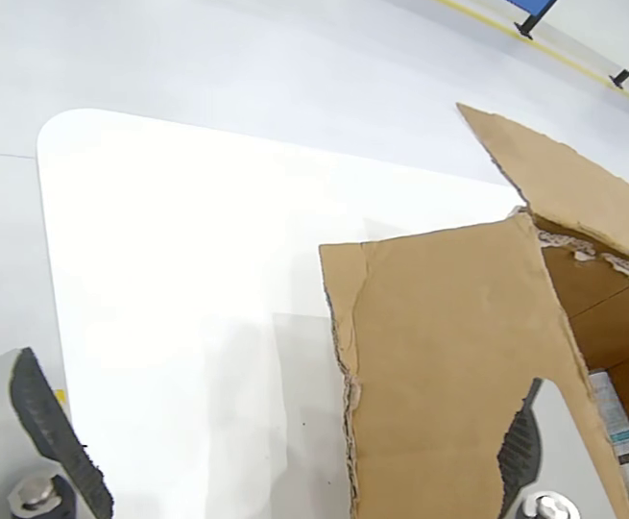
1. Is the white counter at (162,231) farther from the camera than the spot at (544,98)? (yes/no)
No
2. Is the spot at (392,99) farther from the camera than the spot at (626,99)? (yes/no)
No
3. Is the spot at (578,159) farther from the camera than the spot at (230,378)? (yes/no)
Yes
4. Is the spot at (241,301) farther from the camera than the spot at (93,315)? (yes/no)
Yes
